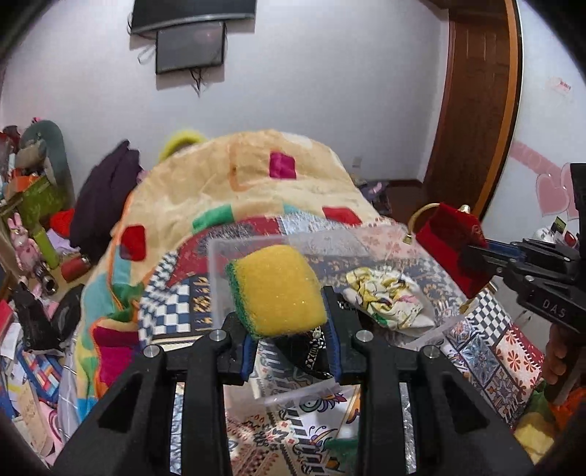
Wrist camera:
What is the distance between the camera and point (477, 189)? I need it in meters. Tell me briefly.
Close to 1.403 m.
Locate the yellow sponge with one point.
(276, 289)
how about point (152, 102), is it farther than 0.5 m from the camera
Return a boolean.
True
